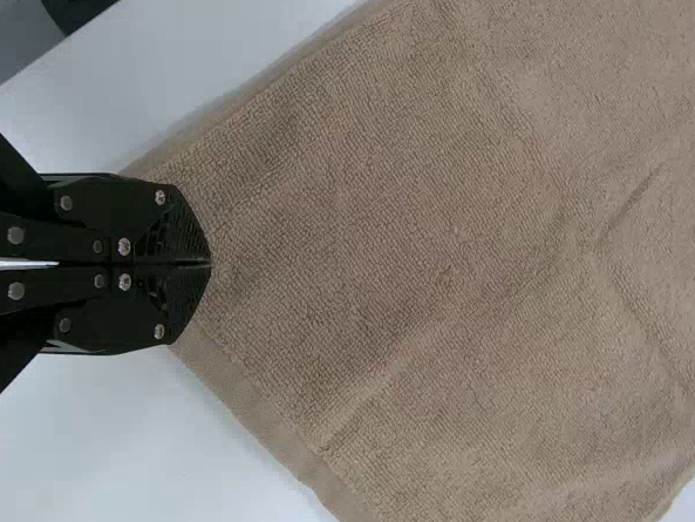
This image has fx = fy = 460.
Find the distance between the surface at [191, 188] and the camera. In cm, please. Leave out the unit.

19.8

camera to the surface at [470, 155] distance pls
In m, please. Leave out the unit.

0.229

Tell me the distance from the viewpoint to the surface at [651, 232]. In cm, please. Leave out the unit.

25.4

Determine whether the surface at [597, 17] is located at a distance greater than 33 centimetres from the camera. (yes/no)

No

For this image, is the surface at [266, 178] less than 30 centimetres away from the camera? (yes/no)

Yes

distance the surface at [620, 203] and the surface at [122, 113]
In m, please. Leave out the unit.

0.252

